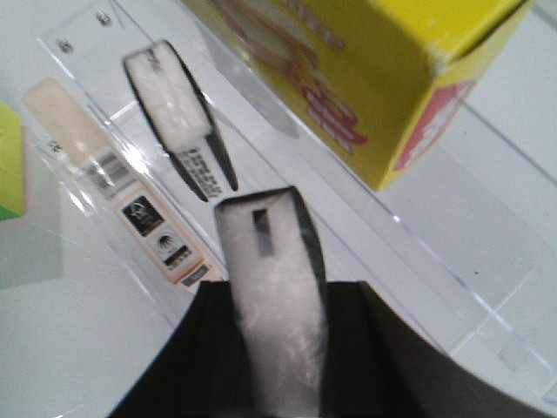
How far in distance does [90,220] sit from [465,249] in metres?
0.28

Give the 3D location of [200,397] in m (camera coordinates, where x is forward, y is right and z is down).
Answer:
(0.076, -0.013, 0.035)

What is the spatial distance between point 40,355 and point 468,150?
35.4 centimetres

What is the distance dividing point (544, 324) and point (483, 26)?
10.97 inches

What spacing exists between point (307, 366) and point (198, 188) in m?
0.16

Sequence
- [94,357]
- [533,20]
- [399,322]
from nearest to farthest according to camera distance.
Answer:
[399,322]
[94,357]
[533,20]

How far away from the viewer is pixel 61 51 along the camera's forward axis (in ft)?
0.89

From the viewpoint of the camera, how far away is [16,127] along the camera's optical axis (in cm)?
34.9

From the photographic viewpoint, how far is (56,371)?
29.8cm

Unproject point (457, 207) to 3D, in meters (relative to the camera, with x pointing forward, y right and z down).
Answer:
(0.331, 0.139, 0.007)

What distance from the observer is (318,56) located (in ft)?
0.45

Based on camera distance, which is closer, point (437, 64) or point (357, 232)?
point (437, 64)

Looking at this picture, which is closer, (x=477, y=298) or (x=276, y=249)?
(x=276, y=249)

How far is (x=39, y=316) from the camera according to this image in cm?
31.0

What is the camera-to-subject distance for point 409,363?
0.08 meters

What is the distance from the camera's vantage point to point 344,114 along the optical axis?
0.494ft

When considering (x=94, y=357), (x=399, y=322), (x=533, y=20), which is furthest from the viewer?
(x=533, y=20)

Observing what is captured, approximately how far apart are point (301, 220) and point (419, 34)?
0.05 m

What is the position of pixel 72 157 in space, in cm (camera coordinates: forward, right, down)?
(25.3, -11.9, -2.4)

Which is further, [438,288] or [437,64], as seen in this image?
[438,288]

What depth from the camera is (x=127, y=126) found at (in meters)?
0.35

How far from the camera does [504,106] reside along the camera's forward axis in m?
0.36

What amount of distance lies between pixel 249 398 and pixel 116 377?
0.838 ft
